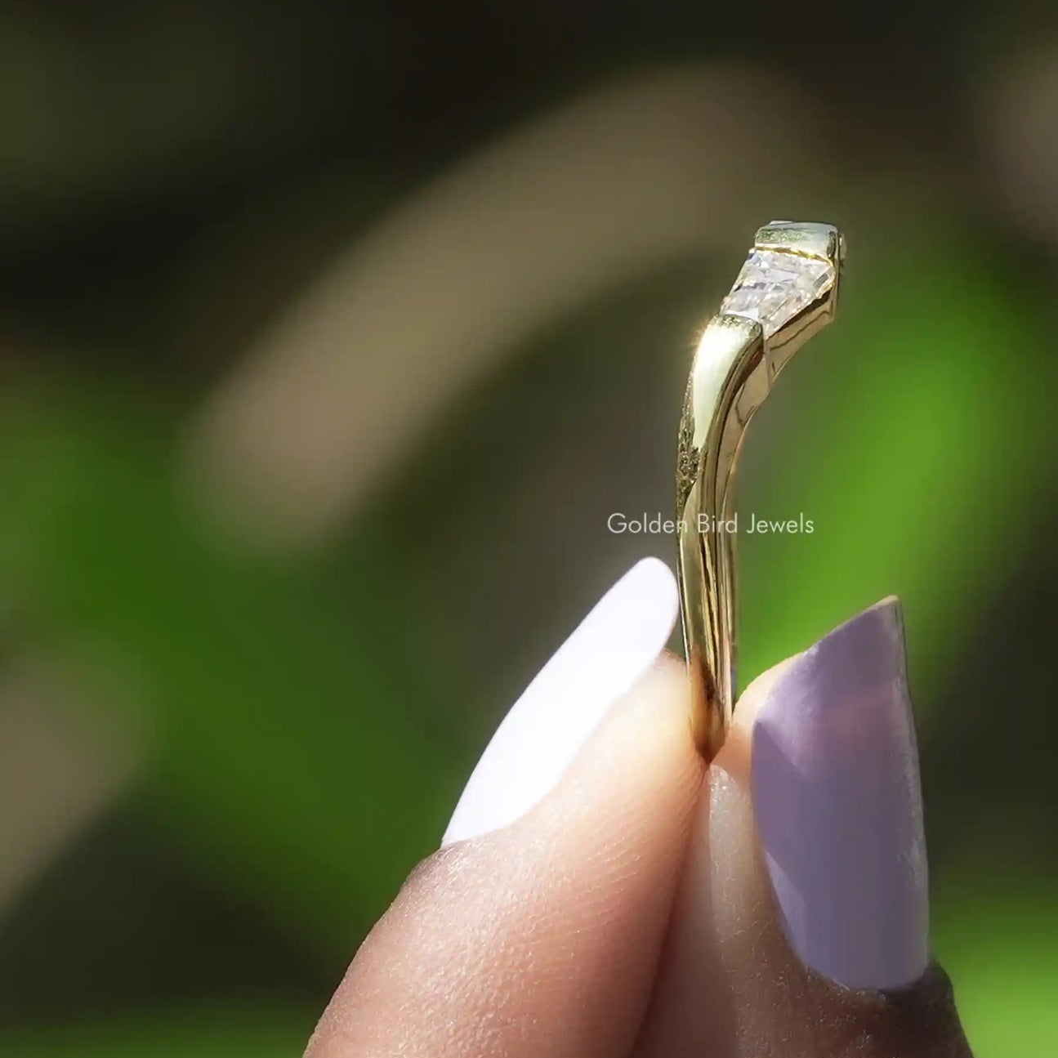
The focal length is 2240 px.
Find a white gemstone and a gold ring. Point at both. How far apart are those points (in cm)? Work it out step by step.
White gemstone: at (777, 287), depth ~ 8.3 cm
Gold ring: at (720, 430), depth ~ 8.1 cm
Offset in the image plane ~ 0.6 cm
Depth offset = 8.3 - 8.1 = 0.2 cm
Distance = sqrt(offset in the image plane**2 + depth offset**2) = sqrt(0.6**2 + 0.2**2) = 0.6 cm
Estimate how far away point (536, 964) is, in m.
0.08
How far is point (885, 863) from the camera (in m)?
0.08
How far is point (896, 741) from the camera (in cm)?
7.7
